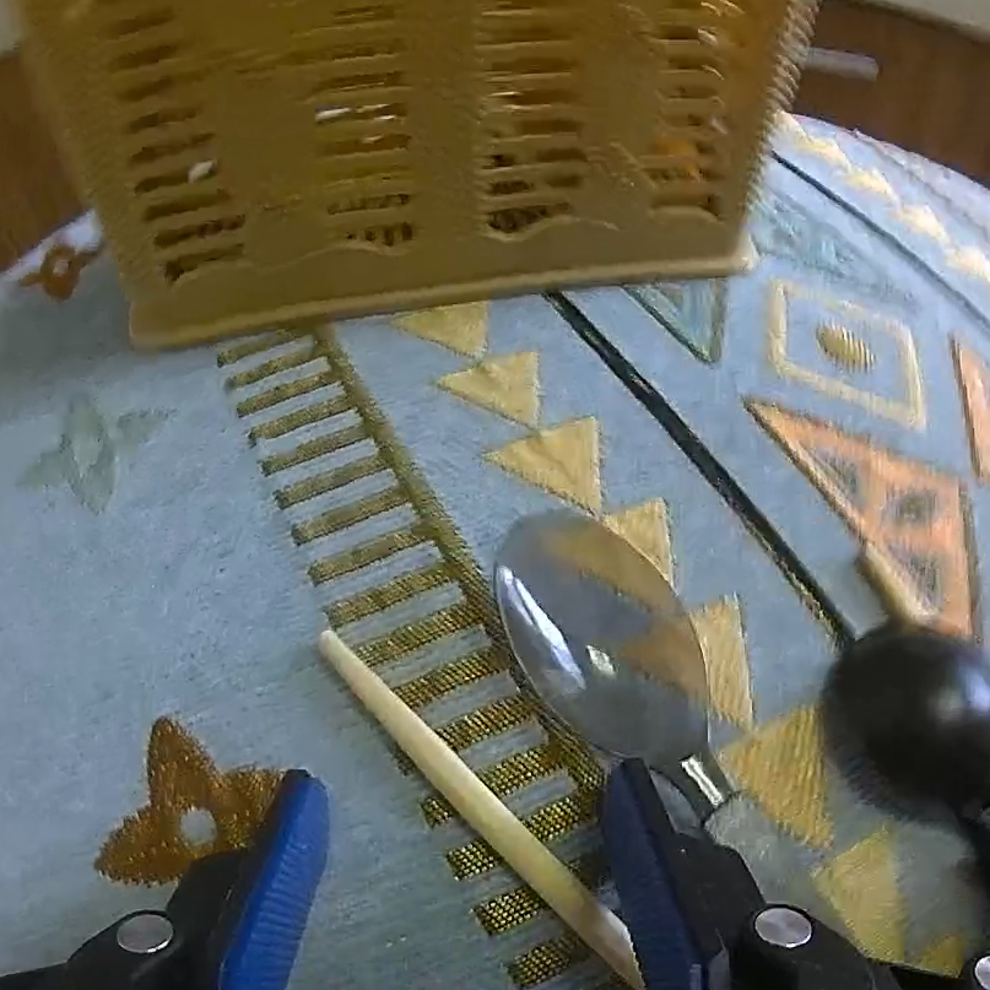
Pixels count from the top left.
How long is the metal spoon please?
5.3 centimeters

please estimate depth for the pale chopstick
12.3 centimeters

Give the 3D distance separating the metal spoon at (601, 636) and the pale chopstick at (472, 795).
3.6 centimeters

